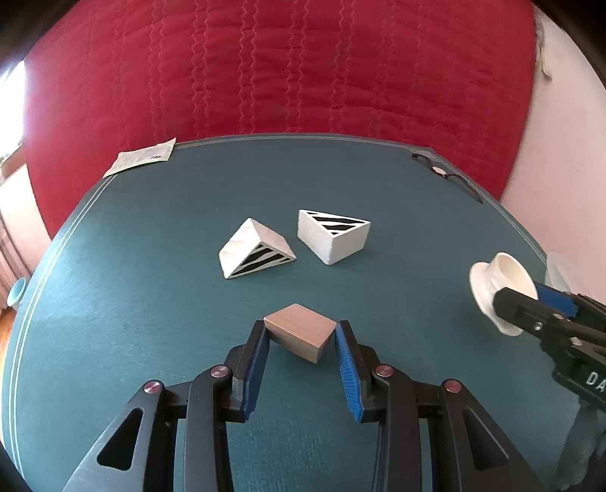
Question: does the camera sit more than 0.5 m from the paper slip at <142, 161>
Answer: No.

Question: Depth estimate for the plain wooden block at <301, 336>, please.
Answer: 0.105 m.

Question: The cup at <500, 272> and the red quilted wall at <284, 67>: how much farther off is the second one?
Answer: 0.239 m.

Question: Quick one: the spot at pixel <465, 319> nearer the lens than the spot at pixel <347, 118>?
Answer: Yes.

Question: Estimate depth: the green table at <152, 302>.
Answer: 0.146 m.

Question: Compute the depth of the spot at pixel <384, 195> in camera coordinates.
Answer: 0.282 m.

